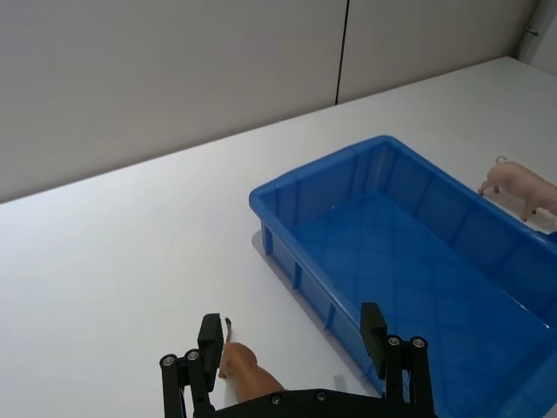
(1) How far away does the box at x=318, y=165 sit from the point where this was shot? Measure in cm. Number only.
Solution: 31.9
(2) How far away does the brown doll at x=247, y=370 sit from the point where this was shot? Measure in cm. Number only.
Solution: 22.3
(3) How far away does point x=206, y=78 sit from the point where this was shot? Measure in cm. Number only.
Solution: 41.8
